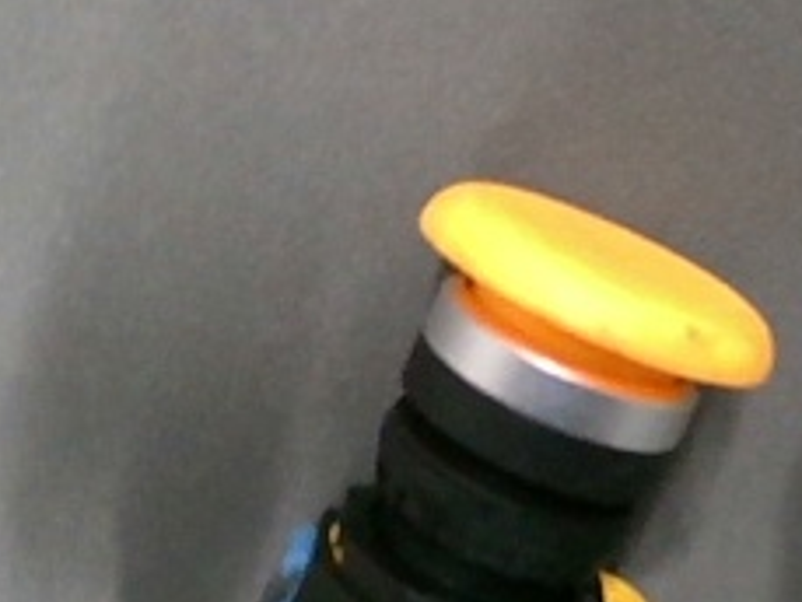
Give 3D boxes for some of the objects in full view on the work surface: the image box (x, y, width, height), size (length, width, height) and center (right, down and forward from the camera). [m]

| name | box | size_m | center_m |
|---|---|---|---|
| yellow push button switch | [420, 182, 354, 214] | [0.035, 0.014, 0.033] | [0.019, -0.002, 0.142] |

